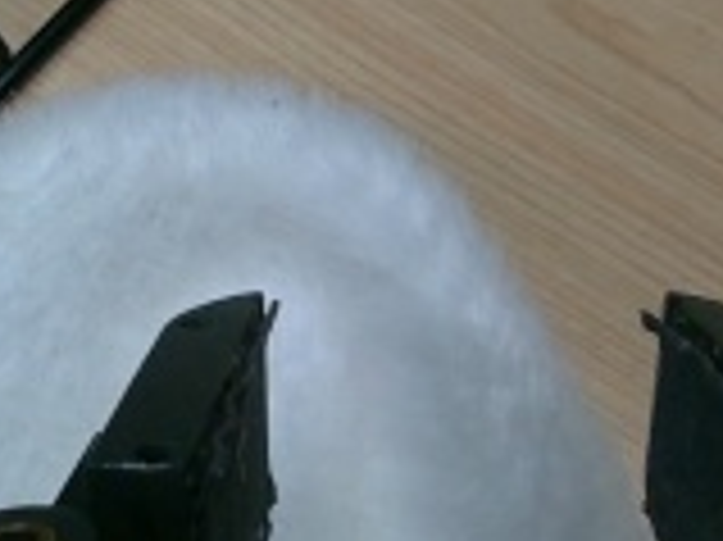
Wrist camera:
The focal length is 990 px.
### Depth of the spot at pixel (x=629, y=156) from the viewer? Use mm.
189 mm

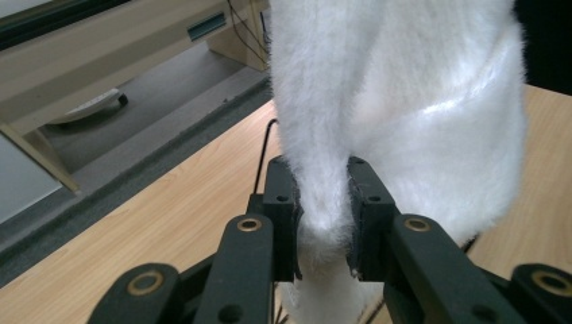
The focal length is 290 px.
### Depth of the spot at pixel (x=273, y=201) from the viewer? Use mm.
77 mm

